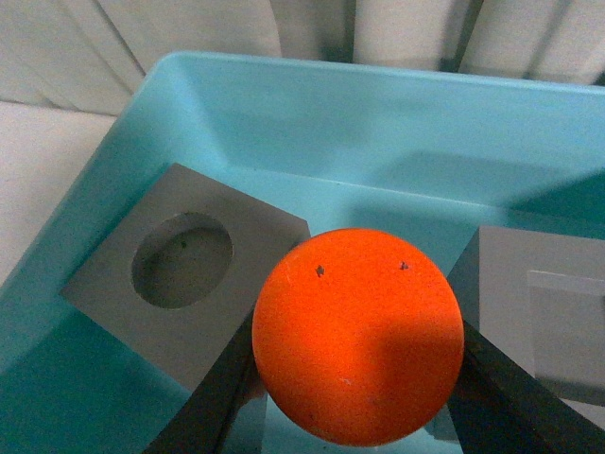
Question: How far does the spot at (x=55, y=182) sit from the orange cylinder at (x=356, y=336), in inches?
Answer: 14.1in

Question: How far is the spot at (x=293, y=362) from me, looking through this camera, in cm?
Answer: 7.5cm

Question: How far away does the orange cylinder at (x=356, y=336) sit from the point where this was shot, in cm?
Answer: 7.6cm

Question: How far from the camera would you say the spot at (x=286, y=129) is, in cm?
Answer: 26.4cm

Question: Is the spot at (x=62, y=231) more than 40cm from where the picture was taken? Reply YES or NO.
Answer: NO

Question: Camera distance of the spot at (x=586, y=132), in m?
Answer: 0.202m

